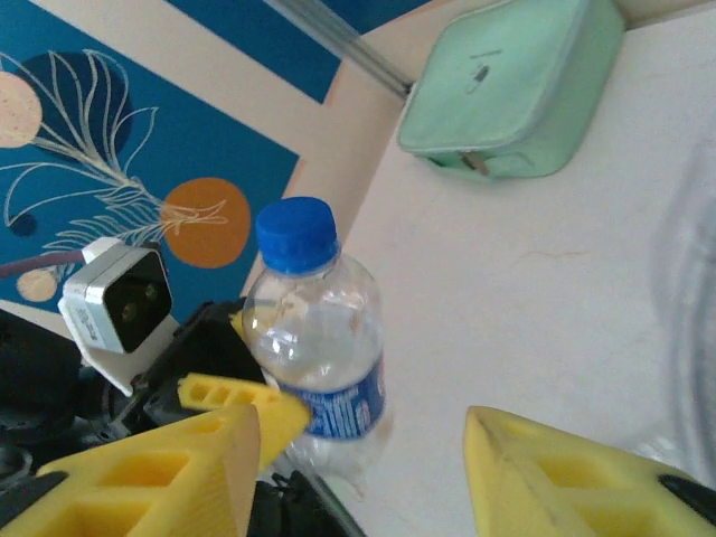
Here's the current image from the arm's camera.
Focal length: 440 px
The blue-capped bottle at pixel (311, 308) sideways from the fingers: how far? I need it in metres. 0.019 to the left
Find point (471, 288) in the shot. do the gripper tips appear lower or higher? lower
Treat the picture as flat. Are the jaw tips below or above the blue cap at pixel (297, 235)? below
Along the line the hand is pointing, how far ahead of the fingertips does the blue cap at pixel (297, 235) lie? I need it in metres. 0.076
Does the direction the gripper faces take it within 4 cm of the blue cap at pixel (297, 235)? yes
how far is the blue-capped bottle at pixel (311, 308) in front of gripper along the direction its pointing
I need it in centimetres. 7.8
